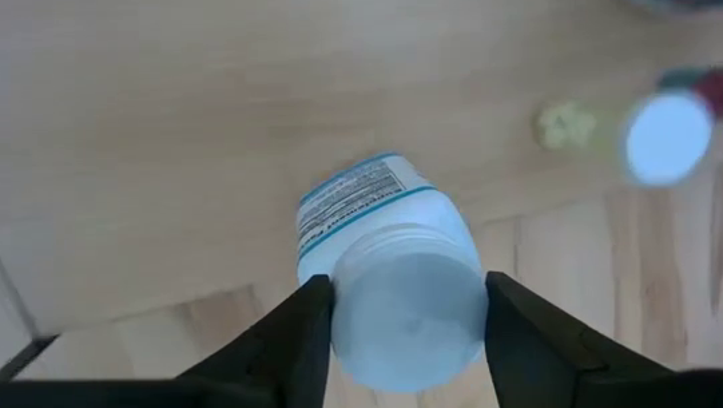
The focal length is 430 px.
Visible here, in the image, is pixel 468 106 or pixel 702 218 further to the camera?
pixel 702 218

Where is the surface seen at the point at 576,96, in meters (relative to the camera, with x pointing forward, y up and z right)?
(0.182, 0.045, 0.090)

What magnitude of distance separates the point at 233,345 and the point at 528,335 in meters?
0.050

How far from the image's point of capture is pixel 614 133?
0.131 m

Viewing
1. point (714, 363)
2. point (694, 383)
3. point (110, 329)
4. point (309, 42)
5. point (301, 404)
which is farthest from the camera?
point (714, 363)

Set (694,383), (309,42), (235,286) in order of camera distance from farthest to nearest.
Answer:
1. (235,286)
2. (309,42)
3. (694,383)

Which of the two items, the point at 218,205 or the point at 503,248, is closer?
the point at 218,205

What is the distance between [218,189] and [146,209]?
3.0cm

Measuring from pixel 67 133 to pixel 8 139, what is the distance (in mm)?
21

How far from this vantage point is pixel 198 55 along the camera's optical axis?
0.161 m

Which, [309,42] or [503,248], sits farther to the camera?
[503,248]

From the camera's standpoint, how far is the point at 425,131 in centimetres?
17.8

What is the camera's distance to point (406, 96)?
0.570 ft

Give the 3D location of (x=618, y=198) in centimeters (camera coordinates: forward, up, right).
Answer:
(24.6, 0.3, 14.7)

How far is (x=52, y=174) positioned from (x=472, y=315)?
16.4 centimetres

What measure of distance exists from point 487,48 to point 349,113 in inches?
2.35

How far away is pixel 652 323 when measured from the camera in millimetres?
272

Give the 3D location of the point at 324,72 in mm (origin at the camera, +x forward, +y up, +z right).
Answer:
(168, 50, -14)

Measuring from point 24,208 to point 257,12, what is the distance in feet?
0.387

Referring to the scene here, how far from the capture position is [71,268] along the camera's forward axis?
176 millimetres

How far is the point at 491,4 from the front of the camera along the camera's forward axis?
16.8 centimetres

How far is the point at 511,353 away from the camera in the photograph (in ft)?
0.263

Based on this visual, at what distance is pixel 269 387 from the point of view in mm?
63
